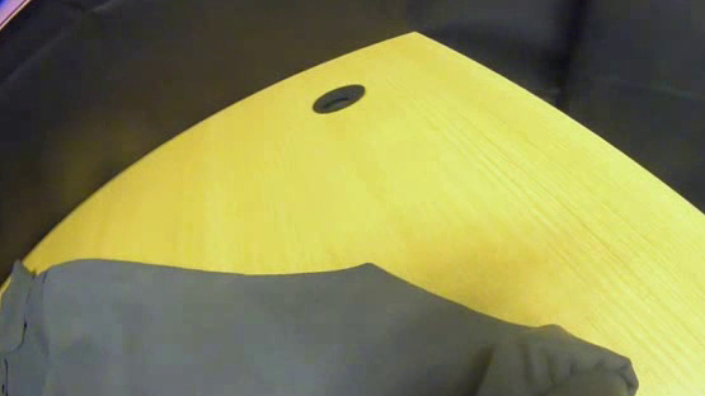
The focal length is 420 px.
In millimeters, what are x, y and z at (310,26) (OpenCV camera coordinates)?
(-74, -247, 486)

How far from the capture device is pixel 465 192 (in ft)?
0.853

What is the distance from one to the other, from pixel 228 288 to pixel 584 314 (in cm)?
21.5

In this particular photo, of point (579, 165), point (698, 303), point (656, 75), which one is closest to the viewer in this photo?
point (698, 303)

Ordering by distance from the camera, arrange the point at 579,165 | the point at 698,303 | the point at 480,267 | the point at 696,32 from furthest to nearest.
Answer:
the point at 696,32, the point at 579,165, the point at 480,267, the point at 698,303

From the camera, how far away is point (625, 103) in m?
0.453

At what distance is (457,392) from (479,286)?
0.071m

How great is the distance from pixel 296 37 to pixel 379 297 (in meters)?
0.419

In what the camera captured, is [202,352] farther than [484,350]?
Yes

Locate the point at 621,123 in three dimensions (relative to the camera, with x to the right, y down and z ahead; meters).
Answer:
(0.357, -0.134, 0.470)

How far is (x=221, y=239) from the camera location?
0.316m

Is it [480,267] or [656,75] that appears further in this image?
[656,75]

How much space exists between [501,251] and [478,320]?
54 mm

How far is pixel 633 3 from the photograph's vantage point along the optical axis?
38.1 centimetres

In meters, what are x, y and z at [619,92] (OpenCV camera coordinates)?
(0.342, -0.183, 0.455)

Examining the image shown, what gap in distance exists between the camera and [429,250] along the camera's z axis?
0.232 m

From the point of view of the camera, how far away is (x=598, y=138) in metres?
0.261

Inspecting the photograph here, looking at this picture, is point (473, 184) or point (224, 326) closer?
point (224, 326)

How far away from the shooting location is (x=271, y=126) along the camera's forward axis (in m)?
0.438

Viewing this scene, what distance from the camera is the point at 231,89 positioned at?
514mm

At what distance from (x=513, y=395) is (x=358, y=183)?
21.0 centimetres

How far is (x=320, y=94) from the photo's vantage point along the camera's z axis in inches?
18.06

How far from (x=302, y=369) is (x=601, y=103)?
21.23 inches
